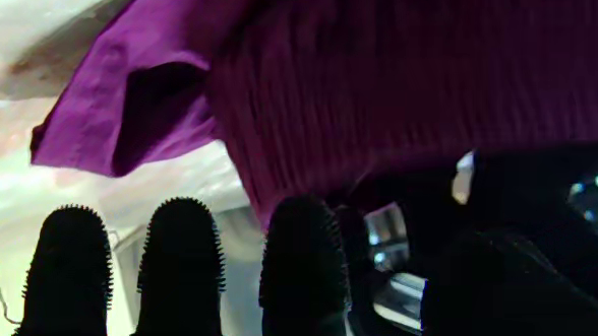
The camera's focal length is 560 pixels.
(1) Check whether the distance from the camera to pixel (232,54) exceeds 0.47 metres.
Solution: No.
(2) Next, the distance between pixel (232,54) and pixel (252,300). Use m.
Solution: 0.705 metres.
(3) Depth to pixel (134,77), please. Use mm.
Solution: 211 millimetres.
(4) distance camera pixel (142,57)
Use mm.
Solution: 191 millimetres.
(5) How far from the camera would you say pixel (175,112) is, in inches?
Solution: 8.8 inches.
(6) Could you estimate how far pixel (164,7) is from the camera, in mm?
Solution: 177 millimetres.
